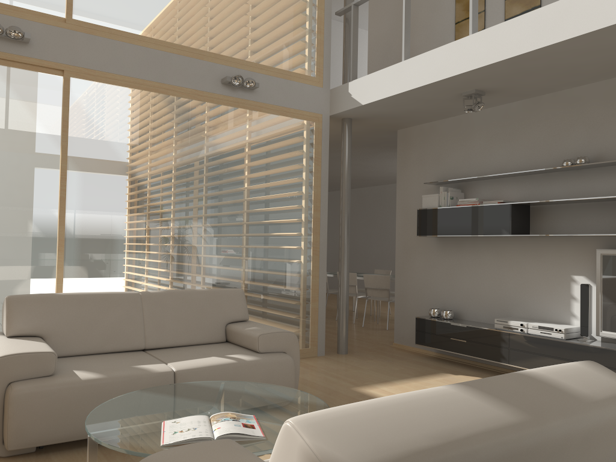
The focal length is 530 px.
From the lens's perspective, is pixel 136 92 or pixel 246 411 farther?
pixel 136 92

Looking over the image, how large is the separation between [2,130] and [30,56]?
0.66 metres

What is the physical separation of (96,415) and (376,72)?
4.14m

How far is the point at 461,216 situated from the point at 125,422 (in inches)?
156

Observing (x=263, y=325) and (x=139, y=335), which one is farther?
(x=263, y=325)

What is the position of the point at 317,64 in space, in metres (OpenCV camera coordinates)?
(0.11, -1.87, 5.96)

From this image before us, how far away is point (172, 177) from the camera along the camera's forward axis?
16.4 feet

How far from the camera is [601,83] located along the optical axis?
15.2ft

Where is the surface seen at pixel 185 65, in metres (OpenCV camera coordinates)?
(-1.17, -1.58, 5.08)

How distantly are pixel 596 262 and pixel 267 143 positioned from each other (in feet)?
10.7

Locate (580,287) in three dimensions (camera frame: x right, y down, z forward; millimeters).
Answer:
(2337, 482, 4570)

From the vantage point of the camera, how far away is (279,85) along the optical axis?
5.67 m

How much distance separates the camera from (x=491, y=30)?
4266mm

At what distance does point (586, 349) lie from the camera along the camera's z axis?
4.35 meters

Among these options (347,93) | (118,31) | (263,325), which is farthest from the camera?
(347,93)

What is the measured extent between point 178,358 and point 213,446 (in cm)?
208

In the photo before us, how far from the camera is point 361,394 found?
14.5ft

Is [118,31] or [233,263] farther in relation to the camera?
[233,263]

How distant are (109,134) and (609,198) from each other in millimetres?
4222

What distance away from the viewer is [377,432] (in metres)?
1.13

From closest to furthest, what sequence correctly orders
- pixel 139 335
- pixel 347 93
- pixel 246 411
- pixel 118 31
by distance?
1. pixel 246 411
2. pixel 139 335
3. pixel 118 31
4. pixel 347 93

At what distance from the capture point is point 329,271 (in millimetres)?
14129

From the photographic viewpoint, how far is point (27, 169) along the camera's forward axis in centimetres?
434
